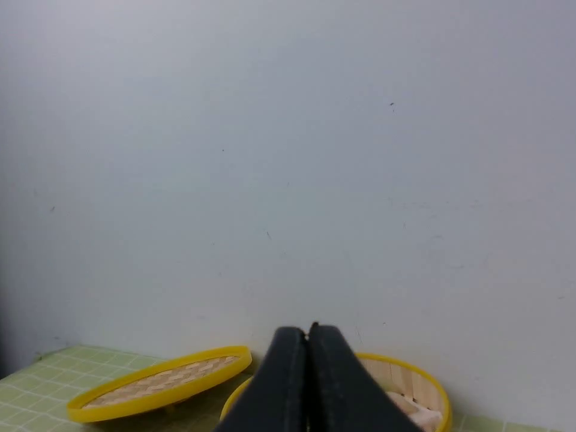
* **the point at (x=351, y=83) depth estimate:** 0.675 m
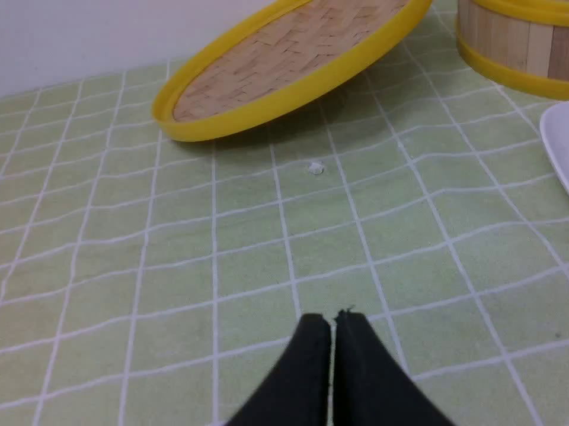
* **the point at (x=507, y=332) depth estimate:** 0.259 m
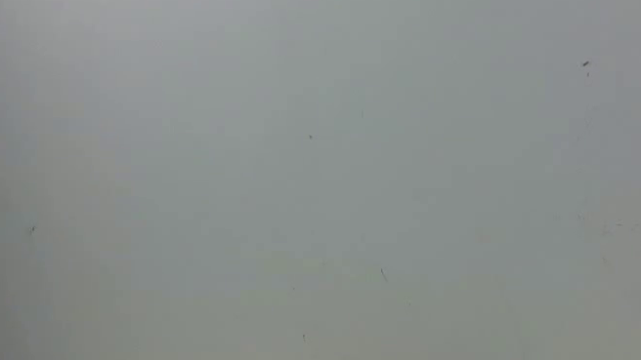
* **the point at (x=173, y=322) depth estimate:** 0.966 m
